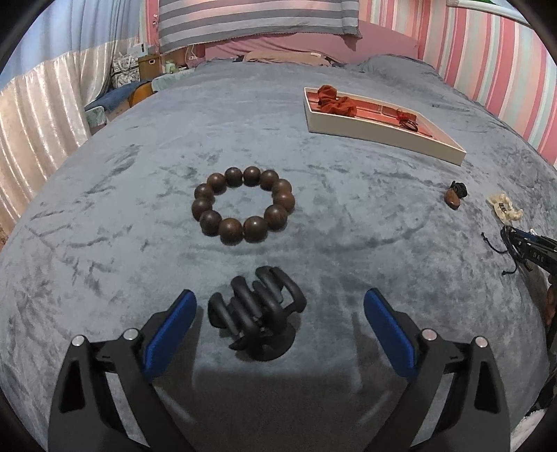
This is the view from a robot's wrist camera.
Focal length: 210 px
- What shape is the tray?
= The tray is rectangular.
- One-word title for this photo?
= Bedspread
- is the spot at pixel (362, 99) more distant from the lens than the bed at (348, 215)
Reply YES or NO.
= YES
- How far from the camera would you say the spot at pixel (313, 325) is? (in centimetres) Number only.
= 13
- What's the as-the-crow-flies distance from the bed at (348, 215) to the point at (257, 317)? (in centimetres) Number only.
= 14
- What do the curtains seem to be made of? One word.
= Fabric
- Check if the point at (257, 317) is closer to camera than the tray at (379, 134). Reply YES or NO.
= YES
